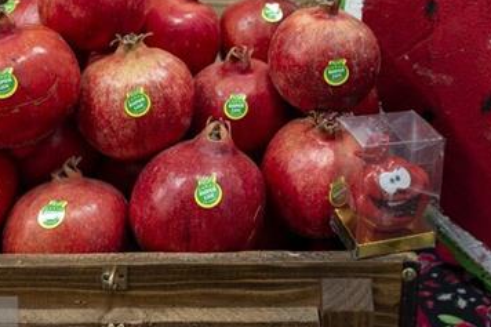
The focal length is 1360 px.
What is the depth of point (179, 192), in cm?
88.6
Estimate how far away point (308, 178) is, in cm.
91.6
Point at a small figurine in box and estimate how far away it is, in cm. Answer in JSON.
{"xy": [388, 184], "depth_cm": 88.3}
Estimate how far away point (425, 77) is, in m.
1.054
